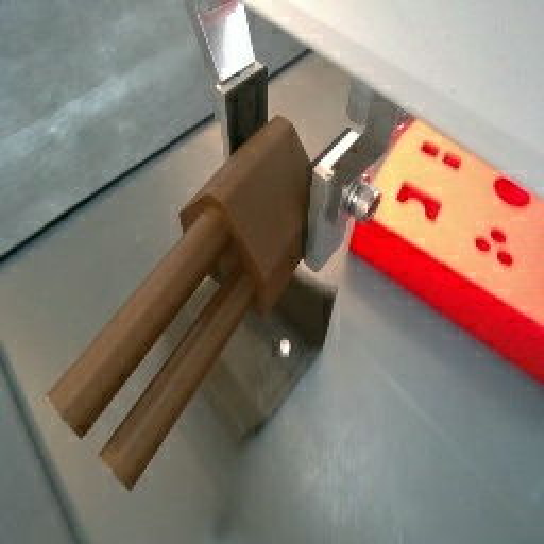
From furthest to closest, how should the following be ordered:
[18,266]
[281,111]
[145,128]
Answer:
[281,111] > [145,128] > [18,266]

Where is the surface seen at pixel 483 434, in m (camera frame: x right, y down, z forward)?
(0.185, 0.104, 0.279)

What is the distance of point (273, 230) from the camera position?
0.12 metres

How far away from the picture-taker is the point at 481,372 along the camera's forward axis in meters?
0.30

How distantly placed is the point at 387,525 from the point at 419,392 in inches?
3.60

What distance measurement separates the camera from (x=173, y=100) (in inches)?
17.26

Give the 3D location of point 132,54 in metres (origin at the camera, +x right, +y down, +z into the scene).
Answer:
(-0.167, -0.206, 0.414)

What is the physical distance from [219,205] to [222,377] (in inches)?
7.58

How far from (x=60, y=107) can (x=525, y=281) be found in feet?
1.62

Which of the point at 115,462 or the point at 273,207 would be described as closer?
the point at 115,462

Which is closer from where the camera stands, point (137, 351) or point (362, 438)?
point (137, 351)

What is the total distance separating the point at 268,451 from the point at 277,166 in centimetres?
20.6

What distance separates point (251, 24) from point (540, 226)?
42.1cm

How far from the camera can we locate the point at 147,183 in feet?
1.35

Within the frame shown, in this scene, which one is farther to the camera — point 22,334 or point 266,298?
point 22,334

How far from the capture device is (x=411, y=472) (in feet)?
0.87

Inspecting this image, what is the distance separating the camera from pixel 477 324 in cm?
31.0

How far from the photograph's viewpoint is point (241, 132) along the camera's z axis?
14.0 centimetres

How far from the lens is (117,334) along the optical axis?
8.8 cm

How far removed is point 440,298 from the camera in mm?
322

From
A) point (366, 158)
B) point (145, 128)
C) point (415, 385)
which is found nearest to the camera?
point (366, 158)

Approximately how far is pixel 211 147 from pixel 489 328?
13.89 inches

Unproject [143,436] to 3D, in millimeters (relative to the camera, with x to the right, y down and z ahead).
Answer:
(-34, 34, 91)
